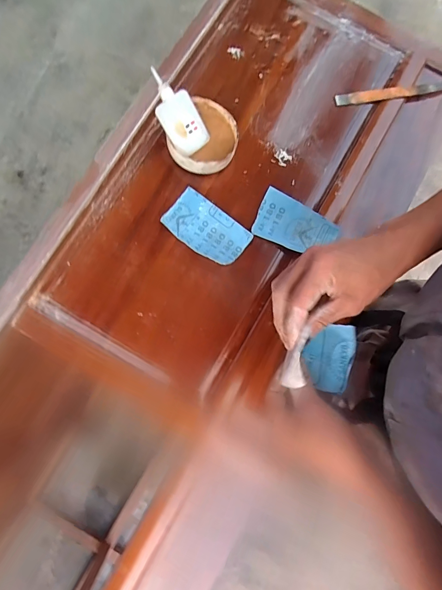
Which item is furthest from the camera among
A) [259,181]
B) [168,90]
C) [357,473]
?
[259,181]

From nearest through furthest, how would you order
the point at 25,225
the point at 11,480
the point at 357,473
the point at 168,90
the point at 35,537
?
the point at 357,473, the point at 168,90, the point at 11,480, the point at 35,537, the point at 25,225

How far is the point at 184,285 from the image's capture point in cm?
48.3

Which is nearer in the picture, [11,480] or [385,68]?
[385,68]

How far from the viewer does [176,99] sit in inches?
18.53

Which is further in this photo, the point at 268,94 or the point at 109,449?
the point at 109,449

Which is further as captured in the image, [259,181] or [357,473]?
[259,181]

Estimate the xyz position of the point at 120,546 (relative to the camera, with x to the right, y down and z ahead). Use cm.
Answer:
(-34.6, 86.3, 121.6)

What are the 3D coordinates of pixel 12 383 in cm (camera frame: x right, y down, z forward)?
(-60.9, 25.7, 103.0)

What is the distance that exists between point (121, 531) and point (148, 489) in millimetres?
158

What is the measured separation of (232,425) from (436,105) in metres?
0.59

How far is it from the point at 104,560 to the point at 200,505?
3.329 feet

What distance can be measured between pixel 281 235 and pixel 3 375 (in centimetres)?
92.6

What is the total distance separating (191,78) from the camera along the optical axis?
0.58 metres

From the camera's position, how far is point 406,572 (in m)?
0.28

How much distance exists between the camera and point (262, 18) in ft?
1.95

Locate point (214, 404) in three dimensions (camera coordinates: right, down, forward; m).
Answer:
(-0.008, 0.139, 0.452)

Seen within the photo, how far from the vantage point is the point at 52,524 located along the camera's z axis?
1.24m

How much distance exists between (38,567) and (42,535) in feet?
0.32

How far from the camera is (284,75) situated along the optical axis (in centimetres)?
56.0

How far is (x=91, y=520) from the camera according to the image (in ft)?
4.20

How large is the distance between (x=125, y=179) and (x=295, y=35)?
1.227 feet

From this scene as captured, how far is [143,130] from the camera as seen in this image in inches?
20.08
